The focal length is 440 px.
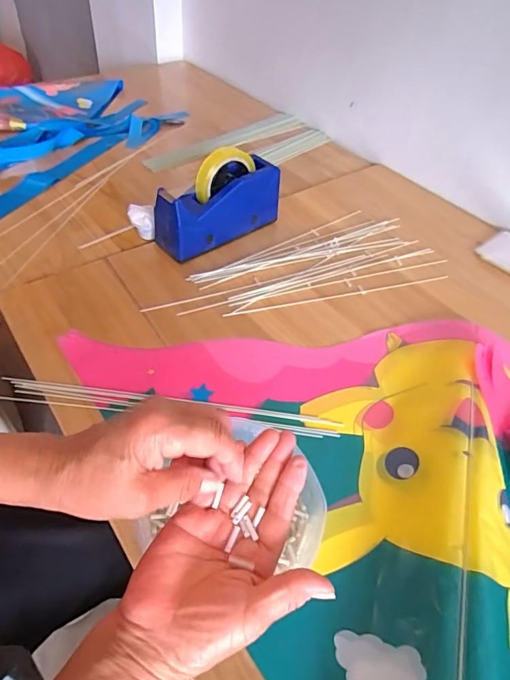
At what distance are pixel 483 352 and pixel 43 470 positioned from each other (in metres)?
0.492

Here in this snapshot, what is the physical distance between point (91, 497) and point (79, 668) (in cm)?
8.9

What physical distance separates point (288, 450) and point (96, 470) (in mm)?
134

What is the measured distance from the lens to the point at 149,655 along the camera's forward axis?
23.9 centimetres

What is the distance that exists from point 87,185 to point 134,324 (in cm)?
39.1

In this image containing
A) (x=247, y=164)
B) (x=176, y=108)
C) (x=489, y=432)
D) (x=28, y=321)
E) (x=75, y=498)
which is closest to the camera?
(x=75, y=498)

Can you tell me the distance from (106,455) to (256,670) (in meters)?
0.218

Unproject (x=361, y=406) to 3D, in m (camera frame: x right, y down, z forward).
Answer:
(0.122, 0.077, 0.501)

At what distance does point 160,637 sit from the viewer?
24.4 cm

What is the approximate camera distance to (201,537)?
29.0 centimetres

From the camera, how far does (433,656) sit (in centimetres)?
31.4

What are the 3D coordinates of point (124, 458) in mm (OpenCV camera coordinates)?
(-74, 67, 247)

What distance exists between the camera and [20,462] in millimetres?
259

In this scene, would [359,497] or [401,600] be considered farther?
[359,497]

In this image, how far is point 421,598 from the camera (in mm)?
345

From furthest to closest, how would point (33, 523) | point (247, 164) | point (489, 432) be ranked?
point (247, 164) → point (489, 432) → point (33, 523)

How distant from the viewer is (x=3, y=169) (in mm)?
829

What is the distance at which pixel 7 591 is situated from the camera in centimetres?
36.8

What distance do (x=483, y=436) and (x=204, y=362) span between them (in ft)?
1.036

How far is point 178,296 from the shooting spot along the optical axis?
60.7 cm

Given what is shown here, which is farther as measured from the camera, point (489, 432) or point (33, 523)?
point (489, 432)

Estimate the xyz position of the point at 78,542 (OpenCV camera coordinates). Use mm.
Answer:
(-164, 189, 406)

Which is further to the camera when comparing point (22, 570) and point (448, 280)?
point (448, 280)
